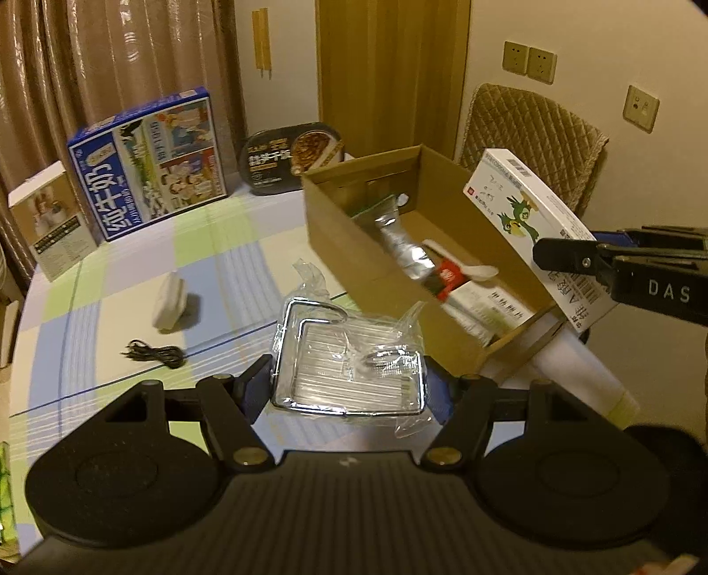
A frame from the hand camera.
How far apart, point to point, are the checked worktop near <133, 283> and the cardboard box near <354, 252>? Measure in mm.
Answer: 364
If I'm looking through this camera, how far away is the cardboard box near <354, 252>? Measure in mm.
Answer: 355
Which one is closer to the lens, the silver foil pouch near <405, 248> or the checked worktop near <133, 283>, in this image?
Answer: silver foil pouch
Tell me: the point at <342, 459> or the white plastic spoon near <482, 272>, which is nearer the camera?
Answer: point at <342, 459>
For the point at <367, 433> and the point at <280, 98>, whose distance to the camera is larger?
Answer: point at <280, 98>
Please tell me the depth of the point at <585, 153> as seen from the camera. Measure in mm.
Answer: 562
